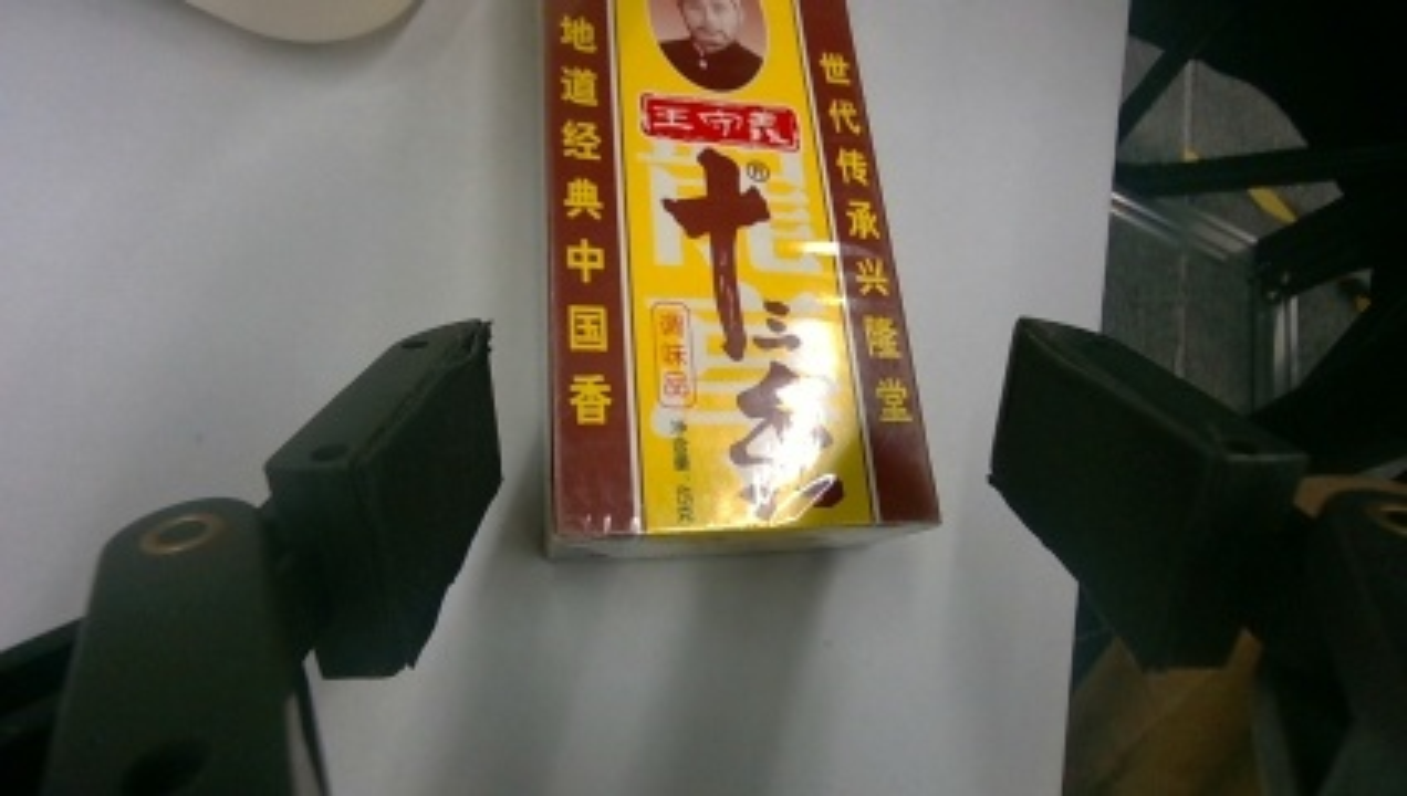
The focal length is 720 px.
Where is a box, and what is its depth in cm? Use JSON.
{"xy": [741, 442], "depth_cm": 10.6}
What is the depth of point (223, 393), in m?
0.112
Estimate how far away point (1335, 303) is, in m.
1.267
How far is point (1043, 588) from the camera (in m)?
0.138
